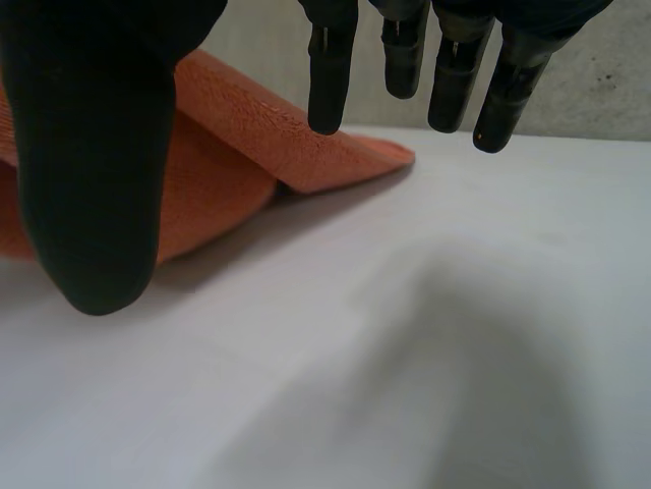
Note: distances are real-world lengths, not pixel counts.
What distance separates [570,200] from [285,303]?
269 mm

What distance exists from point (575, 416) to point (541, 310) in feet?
0.216

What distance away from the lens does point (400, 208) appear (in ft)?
1.150

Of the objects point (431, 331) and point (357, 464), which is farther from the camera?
point (431, 331)

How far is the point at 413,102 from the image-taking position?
25.34 inches

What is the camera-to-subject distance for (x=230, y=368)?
19.8cm

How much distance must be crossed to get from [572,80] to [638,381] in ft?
1.568

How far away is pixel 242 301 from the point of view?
243 mm

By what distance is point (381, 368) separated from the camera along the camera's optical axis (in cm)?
18.9

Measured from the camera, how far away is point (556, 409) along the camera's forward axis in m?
0.164

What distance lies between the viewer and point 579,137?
0.537m

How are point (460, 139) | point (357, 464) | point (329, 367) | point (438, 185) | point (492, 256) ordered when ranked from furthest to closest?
point (460, 139) → point (438, 185) → point (492, 256) → point (329, 367) → point (357, 464)

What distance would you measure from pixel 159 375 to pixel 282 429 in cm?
7.3

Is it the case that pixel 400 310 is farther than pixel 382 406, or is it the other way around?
pixel 400 310

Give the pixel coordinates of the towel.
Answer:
[235, 153]

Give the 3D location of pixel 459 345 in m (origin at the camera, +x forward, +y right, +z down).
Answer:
(0.197, 0.068, 0.052)

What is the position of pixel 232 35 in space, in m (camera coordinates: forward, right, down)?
(0.786, -0.177, -0.406)

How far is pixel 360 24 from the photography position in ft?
2.098
